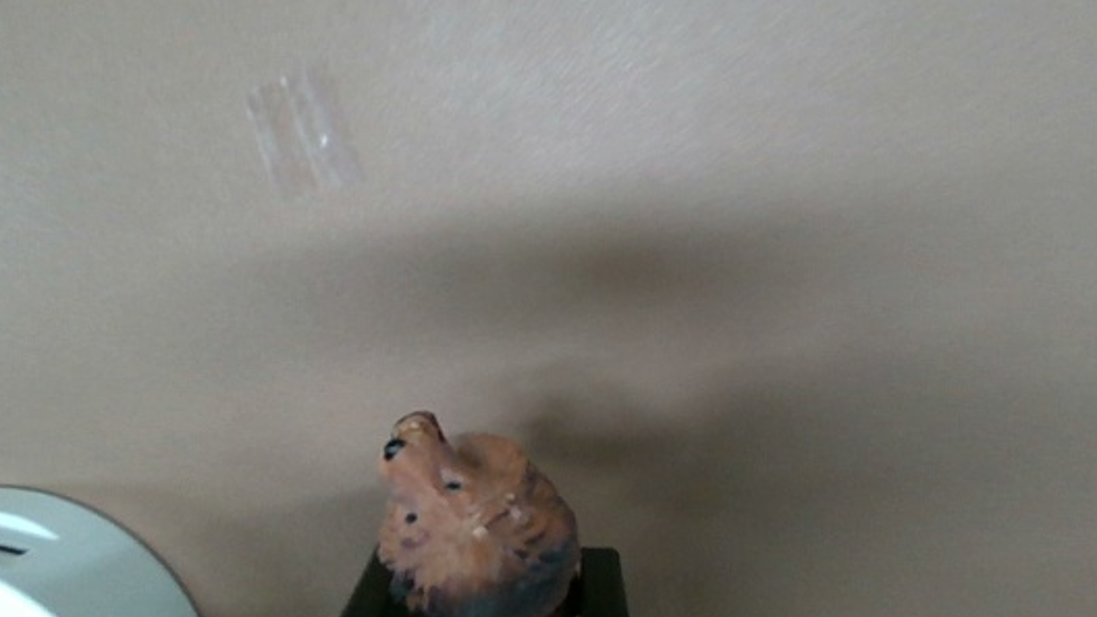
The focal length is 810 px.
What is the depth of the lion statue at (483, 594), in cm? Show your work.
Real size ≈ 3.0 cm
Edges: (401, 598), (570, 591)
Size in the image = √((570 - 401)² + (598 - 591)²) = 169 px
Depth = focal length · real size / size in the image = 810 · 3.0 / 169 = 14.4 cm
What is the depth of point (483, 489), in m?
0.139
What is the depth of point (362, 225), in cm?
20.1
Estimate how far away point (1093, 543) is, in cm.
20.0
